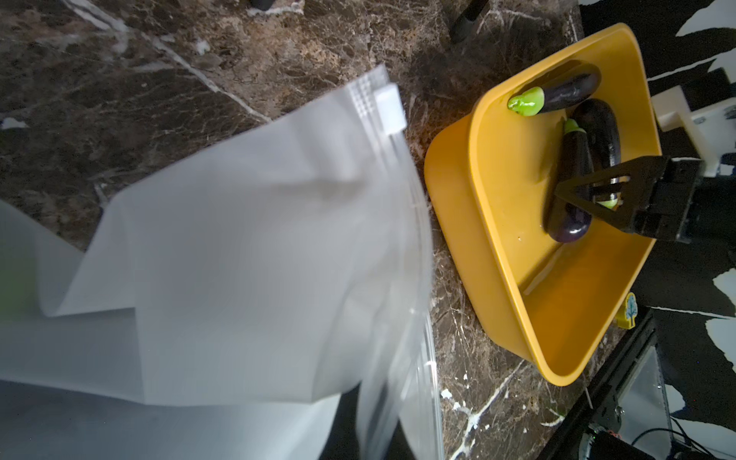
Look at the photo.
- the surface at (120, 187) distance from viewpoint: 14.8 cm
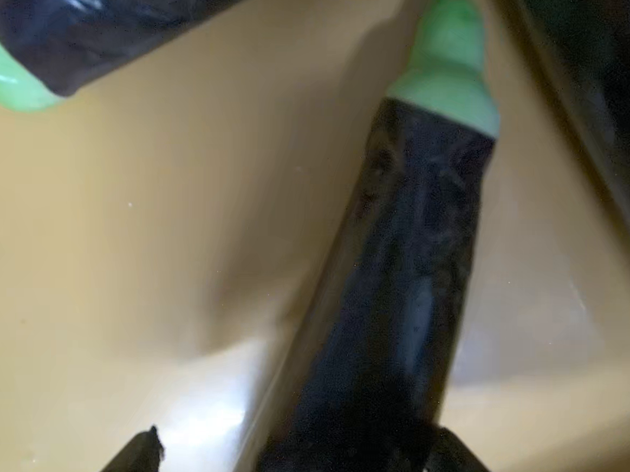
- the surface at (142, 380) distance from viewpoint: 11.7 cm
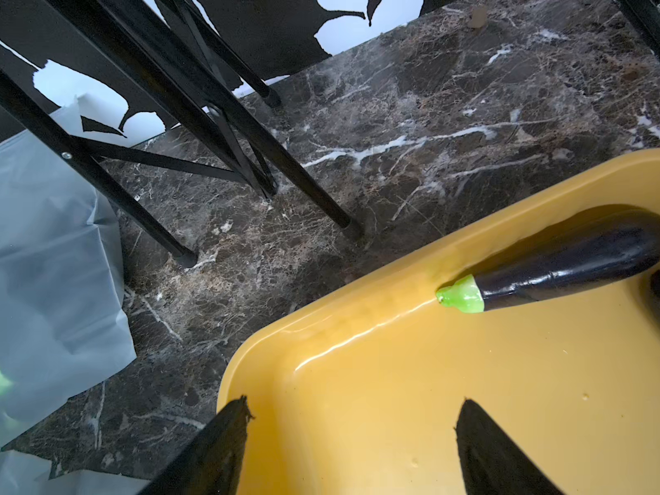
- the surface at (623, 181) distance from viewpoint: 16.1 cm
